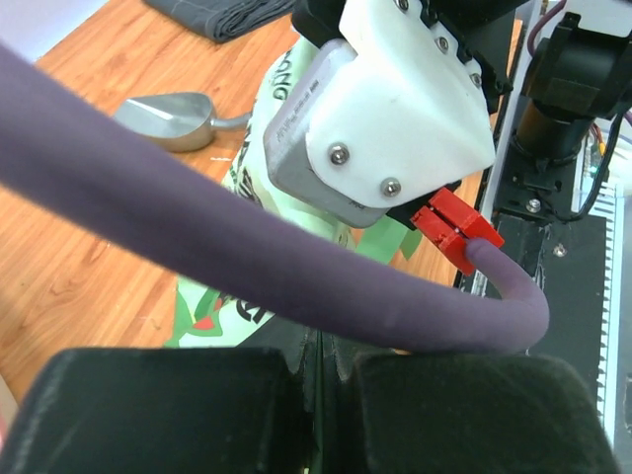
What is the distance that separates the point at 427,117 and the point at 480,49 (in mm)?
63

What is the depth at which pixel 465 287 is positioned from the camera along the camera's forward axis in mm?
355

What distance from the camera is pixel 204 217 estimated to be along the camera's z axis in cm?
4.9

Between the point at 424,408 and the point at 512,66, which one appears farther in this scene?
the point at 512,66

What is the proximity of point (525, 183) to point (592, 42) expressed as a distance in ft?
0.448

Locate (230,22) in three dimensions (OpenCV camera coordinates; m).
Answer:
(-0.140, -0.335, 0.586)

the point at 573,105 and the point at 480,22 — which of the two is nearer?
the point at 480,22

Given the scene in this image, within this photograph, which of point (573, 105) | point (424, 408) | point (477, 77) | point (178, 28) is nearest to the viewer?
point (424, 408)

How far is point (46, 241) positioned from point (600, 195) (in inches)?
23.43

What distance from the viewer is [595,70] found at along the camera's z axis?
298mm

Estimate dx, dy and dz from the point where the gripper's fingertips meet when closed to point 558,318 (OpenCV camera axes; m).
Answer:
(0.203, 0.048, 0.177)

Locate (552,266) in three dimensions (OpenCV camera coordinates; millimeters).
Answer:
(212, 23, 351)

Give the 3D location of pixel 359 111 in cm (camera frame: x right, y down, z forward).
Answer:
(0.9, -3.2, 9.7)

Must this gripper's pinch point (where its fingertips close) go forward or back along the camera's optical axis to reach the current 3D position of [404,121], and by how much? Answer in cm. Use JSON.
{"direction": "back", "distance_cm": 5.4}

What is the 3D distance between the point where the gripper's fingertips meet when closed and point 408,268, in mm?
235

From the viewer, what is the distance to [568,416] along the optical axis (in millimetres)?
31

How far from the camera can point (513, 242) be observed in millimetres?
372

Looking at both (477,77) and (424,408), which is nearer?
(424,408)

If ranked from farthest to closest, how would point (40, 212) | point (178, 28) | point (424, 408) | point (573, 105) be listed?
point (178, 28)
point (40, 212)
point (573, 105)
point (424, 408)

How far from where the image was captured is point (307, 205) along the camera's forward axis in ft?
0.465

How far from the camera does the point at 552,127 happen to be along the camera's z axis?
36.8 centimetres

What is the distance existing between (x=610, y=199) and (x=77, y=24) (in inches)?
33.39

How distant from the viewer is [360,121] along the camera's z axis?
0.099 metres

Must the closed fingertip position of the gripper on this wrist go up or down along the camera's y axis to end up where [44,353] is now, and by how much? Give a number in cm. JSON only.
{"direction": "down", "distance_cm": 8.7}

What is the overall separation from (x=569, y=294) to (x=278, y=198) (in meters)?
0.302

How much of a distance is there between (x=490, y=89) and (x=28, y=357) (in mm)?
433

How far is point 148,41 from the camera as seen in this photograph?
617 mm
